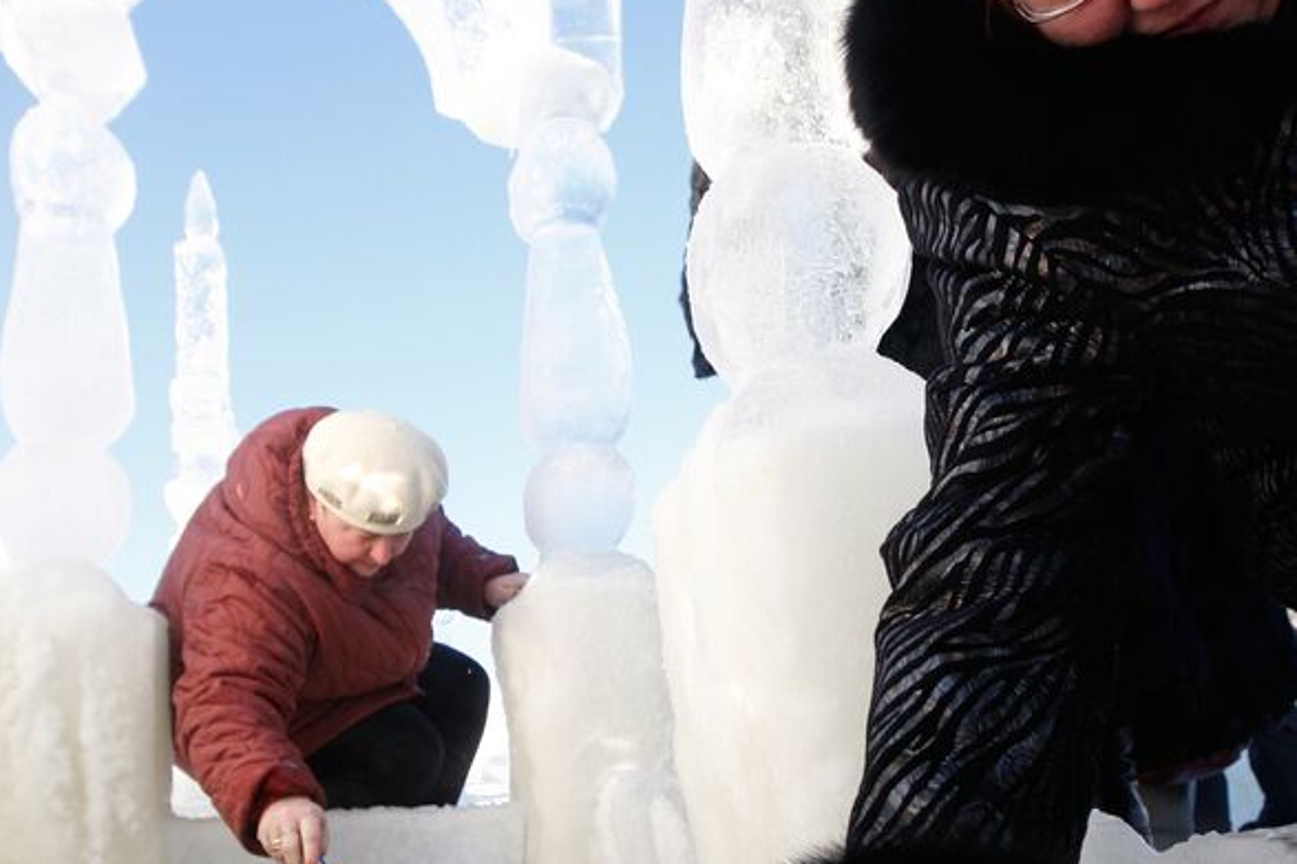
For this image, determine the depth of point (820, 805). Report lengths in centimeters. About 152.6 centimeters.
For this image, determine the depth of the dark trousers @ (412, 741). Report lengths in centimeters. About 285.3 centimeters.
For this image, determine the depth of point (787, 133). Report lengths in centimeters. About 179.0 centimeters.
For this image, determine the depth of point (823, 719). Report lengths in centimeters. About 155.2 centimeters.
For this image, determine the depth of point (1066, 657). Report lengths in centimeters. About 111.3 centimeters.
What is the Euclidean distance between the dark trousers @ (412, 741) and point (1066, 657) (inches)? About 72.8 inches.
